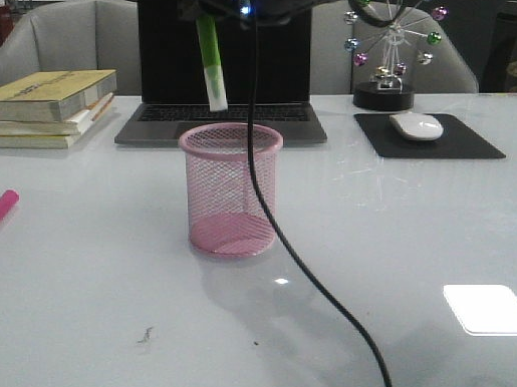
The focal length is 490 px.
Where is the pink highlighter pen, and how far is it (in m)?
(6, 202), 0.512 m
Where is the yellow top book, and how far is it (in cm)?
(19, 96), 74.5 cm
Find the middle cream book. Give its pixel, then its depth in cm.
(74, 125), 69.7 cm
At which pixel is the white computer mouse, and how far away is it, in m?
(411, 125), 0.703 m
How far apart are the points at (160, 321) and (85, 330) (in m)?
0.05
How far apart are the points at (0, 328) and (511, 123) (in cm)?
78.4
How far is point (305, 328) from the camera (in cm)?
35.4
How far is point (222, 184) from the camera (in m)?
0.40
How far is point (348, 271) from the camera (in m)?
0.42
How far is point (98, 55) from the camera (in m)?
1.25
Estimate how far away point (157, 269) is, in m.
0.42
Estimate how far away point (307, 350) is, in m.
0.33
